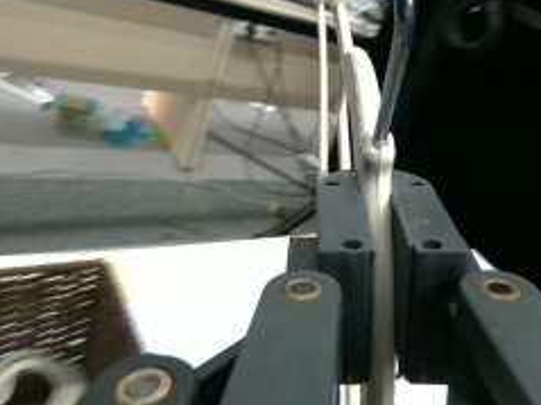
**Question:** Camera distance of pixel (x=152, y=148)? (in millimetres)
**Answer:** approx. 2087 millimetres

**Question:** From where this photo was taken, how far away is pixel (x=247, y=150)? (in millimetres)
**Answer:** approx. 2335 millimetres

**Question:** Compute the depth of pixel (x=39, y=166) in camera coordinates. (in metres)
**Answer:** approx. 1.75 metres

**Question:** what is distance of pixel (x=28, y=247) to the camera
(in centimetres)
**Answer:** approx. 145 centimetres

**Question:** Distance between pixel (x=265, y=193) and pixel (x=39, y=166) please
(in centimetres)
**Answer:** approx. 82 centimetres

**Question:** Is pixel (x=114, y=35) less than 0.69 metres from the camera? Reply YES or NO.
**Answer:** NO

